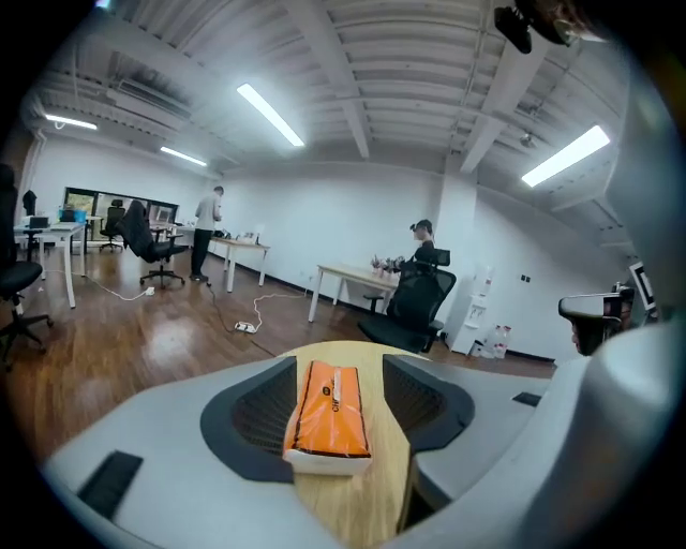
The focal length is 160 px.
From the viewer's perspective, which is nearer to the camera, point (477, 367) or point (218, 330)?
point (218, 330)

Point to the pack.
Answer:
(329, 413)

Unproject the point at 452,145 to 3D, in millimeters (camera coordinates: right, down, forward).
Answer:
(1631, -1883, 1742)

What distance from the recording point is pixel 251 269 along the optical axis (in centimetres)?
345.2

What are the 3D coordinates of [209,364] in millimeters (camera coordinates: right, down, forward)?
(-946, 654, 869)

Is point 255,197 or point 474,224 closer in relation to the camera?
point 474,224

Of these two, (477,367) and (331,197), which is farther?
(331,197)

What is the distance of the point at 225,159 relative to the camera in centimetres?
339.8

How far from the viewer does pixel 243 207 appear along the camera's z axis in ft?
11.08

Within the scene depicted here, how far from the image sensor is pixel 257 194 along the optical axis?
3.23 metres

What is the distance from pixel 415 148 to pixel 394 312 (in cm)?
261.5

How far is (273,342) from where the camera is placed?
4.549 ft

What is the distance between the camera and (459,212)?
197.6cm

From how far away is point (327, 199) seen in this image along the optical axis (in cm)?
274.9

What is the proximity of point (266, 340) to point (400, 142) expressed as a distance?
3279 mm

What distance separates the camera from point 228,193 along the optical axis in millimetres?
3538

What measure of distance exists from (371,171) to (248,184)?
291.4 centimetres

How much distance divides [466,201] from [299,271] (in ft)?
10.06
